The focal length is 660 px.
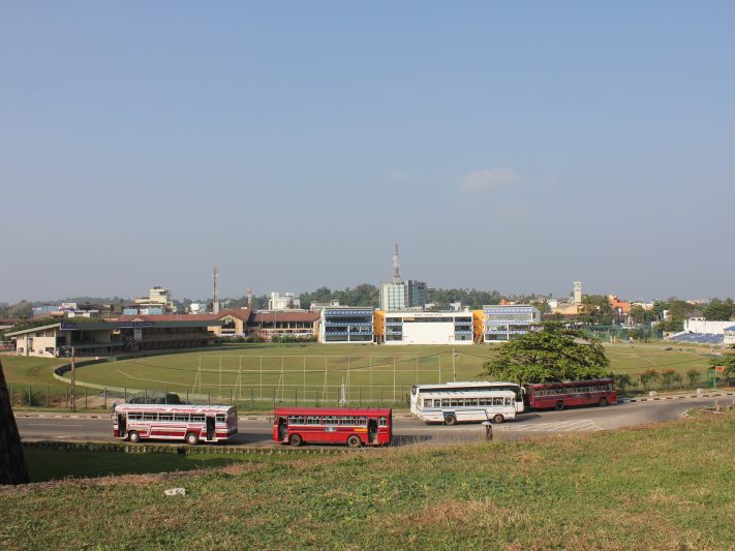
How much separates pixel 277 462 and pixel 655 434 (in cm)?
1700

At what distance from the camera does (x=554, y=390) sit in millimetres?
49527

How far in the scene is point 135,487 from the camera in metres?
22.1

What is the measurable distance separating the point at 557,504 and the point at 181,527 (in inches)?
390

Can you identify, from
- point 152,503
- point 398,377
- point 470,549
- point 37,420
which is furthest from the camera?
point 398,377

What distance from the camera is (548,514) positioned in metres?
16.5

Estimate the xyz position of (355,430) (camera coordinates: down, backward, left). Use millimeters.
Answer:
(8742, -36954, 692)

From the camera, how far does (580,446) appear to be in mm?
27992

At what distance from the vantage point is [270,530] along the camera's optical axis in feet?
52.5

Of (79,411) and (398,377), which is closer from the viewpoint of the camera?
(79,411)

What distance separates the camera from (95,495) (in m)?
20.9

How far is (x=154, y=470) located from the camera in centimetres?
3020

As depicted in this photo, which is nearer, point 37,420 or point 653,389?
point 37,420

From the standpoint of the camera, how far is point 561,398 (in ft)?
163

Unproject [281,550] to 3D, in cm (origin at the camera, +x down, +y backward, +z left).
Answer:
(605, -1446, 188)

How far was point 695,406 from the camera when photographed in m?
48.1

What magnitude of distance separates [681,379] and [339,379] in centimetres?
3556

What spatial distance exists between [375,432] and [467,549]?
23155 millimetres

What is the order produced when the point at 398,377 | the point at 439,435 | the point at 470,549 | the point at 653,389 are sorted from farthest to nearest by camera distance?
the point at 398,377
the point at 653,389
the point at 439,435
the point at 470,549

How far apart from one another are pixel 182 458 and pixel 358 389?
29.9 meters

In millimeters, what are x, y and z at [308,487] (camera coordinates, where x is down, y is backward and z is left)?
(6831, -21161, 1894)

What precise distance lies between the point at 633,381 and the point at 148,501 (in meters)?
53.1

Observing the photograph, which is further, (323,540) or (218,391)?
(218,391)
